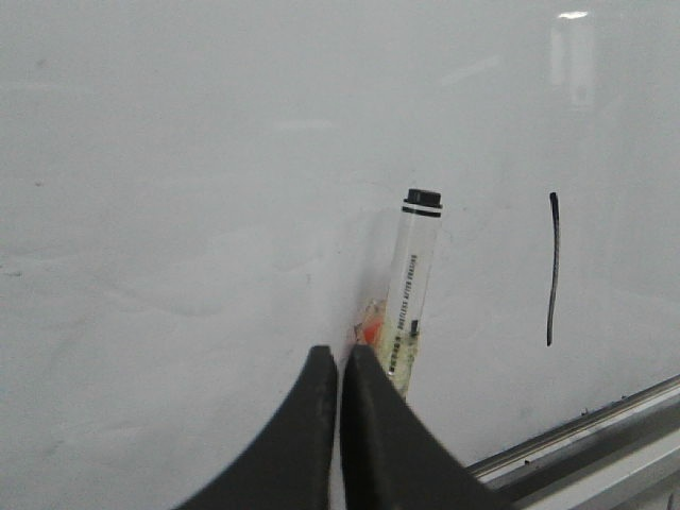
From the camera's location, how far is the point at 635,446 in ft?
1.149

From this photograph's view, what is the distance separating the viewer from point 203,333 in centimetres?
18.9

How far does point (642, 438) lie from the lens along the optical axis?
35.7 centimetres

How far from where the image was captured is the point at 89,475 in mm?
180

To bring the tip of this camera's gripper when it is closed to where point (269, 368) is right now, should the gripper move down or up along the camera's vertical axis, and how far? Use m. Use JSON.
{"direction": "down", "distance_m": 0.019}

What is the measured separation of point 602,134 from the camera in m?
0.265

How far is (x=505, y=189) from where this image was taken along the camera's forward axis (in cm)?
24.3

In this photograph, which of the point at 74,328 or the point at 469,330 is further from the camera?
the point at 469,330

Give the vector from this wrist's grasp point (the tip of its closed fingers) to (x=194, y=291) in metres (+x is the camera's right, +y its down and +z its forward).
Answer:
(-0.051, -0.013, 0.068)

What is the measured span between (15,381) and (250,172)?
0.099 m

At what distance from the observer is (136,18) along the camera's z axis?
0.162 meters

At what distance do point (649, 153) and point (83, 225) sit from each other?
0.278 m

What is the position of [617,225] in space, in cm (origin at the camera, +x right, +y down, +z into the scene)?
(14.9, -0.4, 28.5)

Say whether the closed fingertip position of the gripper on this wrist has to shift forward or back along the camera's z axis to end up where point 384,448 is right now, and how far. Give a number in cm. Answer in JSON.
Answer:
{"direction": "back", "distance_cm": 4.2}

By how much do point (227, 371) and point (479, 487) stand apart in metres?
0.144

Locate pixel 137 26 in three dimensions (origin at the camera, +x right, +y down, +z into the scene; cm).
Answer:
(-6.2, -6.4, 16.2)

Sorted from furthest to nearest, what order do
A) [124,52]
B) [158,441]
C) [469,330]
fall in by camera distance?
[469,330] > [158,441] > [124,52]

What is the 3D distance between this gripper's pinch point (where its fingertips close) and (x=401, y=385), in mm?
93

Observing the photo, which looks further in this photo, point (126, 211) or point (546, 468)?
point (546, 468)

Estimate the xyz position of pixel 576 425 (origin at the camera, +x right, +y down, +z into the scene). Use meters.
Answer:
(0.135, 0.110, 0.302)

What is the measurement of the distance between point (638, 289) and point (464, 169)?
5.93 inches

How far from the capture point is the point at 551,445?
0.293m

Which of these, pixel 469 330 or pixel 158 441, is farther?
pixel 469 330

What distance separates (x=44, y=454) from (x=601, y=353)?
0.277m

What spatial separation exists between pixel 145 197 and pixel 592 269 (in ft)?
0.751

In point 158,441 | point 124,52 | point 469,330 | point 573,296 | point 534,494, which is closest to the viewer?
point 124,52

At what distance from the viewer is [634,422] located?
33.0 cm
